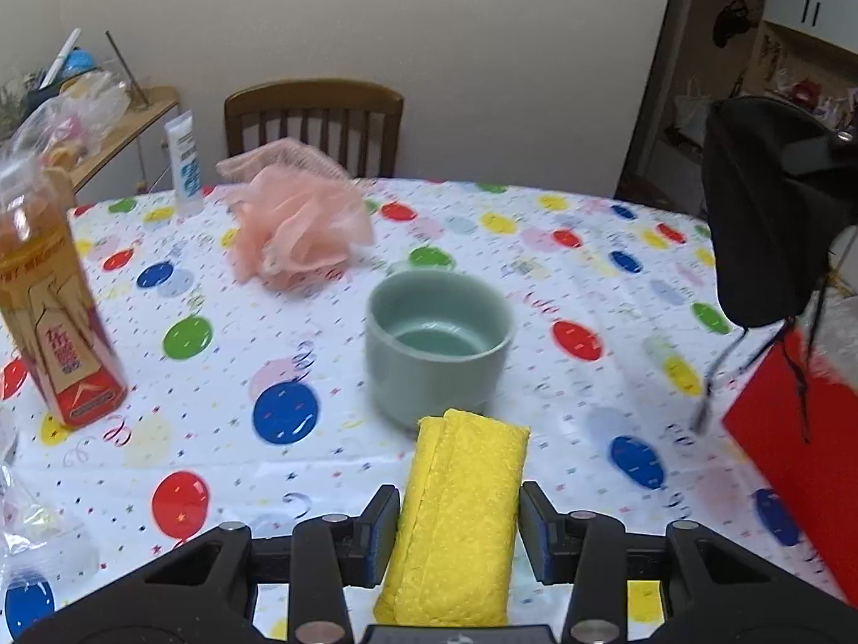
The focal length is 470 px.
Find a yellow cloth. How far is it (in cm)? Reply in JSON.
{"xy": [450, 563], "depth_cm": 12.3}
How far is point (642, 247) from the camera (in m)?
0.517
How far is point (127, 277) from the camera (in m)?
0.360
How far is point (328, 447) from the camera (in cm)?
27.1
